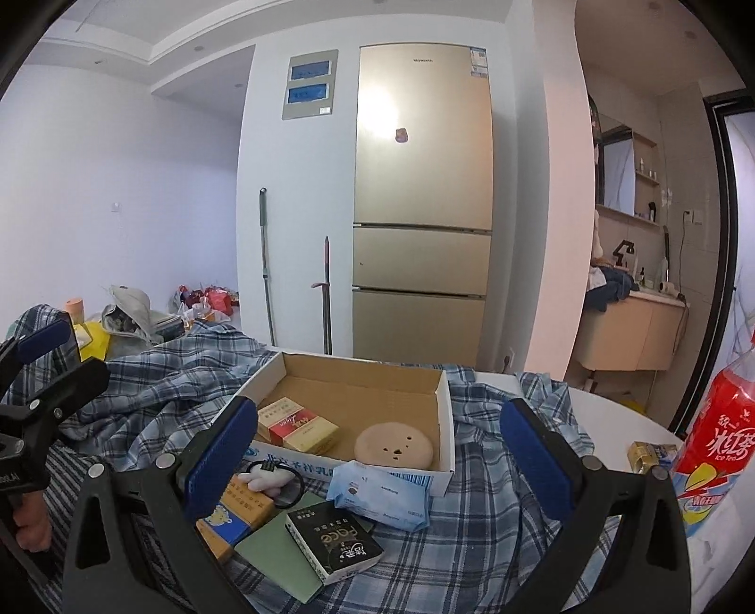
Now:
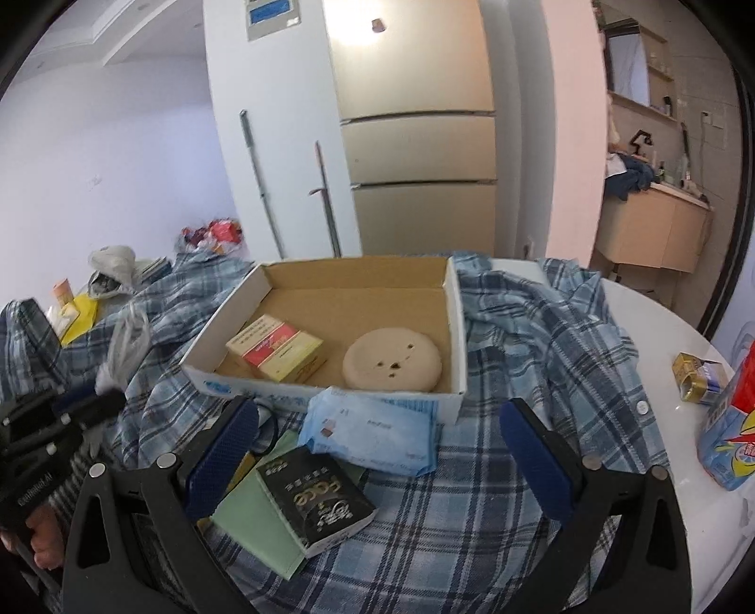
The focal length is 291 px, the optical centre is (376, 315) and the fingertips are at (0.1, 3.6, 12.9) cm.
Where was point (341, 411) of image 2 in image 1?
[362, 477]
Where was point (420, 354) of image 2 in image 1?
[417, 445]
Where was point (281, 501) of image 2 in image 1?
[309, 539]
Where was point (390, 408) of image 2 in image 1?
[397, 480]
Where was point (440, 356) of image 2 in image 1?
[431, 447]
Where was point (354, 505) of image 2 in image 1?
[367, 546]
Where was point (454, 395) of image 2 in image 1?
[445, 472]
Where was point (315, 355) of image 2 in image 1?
[331, 437]
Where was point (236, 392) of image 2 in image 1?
[264, 456]
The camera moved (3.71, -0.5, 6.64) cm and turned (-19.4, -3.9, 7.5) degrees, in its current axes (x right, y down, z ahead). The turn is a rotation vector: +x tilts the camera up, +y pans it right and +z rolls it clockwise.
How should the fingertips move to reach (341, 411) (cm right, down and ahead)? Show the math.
Same point in image 1: (362, 477)
Lens distortion: large, but it has little effect on this depth
With the camera's turn undone = (362, 477) rotated by (19.4, 3.9, -7.5) degrees = (395, 364)
Parallax in x = 395 - 341 = 54 px
Pixels from centre = 395 - 376 = 19 px
Depth = (focal length × move right - pixels from centre × move ahead) / parallax = (291 × 3.71 - 19 × 6.64) / 54 = (1079.61 - 126.16) / 54 = 953.45 / 54 = 17.7 cm
Right of the camera ≈ -2.2 cm
Down from the camera ≈ 6.1 cm
Offset = (right, down, depth) - fingertips = (-2.2, 6.1, 17.7) - (0.1, 3.6, 12.9) = (-2.3, 2.5, 4.8) cm
Would the fingertips close on that exact spot? no
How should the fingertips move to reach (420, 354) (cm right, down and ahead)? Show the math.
Same point in image 1: (417, 445)
Lens distortion: too large to triangulate
Estimated depth ≈ 23.4 cm
Right of the camera = (x - centre x) × depth / focal length = (420 - 376) × 23.4 / 291 = 3.5 cm
Down from the camera = (y - centre y) × depth / focal length = (354 - 315) × 23.4 / 291 = 3.1 cm
Offset = (right, down, depth) - fingertips = (3.5, 3.1, 23.4) - (0.1, 3.6, 12.9) = (3.4, -0.5, 10.5) cm
Would the fingertips close on that exact spot? no
